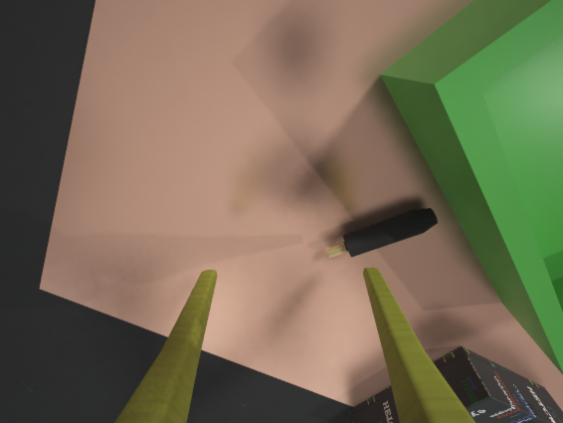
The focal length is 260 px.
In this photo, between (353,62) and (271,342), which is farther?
(271,342)

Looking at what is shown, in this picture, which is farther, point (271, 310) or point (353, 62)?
point (271, 310)

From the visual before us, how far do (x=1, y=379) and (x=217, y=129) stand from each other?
12.57 inches

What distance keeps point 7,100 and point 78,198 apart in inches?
1.80

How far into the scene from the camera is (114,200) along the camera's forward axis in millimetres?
129

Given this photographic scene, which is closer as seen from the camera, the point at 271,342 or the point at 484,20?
the point at 484,20

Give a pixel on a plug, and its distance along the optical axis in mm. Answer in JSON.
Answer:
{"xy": [385, 232], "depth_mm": 118}

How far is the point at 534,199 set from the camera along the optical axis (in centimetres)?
11.5

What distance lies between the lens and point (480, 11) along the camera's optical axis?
0.073m

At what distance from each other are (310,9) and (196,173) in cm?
7.7

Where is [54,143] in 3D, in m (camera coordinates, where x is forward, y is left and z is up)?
(0.118, 0.101, 0.030)

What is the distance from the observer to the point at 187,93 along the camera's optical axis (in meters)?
0.103

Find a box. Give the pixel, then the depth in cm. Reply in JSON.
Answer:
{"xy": [486, 397], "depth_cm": 14.8}

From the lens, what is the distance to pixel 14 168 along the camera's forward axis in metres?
0.125

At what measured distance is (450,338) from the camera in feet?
0.565

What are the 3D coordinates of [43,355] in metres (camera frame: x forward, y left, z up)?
(0.208, 0.194, -0.119)

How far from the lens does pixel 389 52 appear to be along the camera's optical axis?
93 millimetres

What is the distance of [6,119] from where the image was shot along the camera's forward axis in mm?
113

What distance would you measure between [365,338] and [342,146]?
0.139 meters
